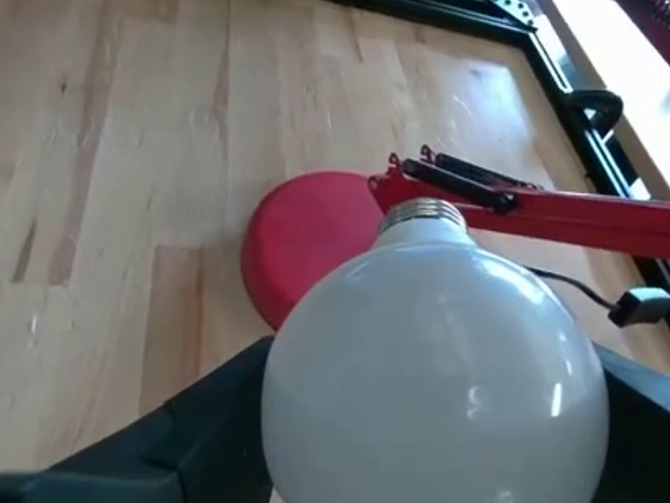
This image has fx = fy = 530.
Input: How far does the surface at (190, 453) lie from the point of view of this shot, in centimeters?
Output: 6.3
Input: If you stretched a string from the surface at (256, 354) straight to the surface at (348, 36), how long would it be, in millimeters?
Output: 535
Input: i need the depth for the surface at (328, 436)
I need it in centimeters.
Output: 6.9
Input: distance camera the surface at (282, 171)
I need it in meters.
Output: 0.418
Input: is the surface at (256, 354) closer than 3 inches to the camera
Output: no
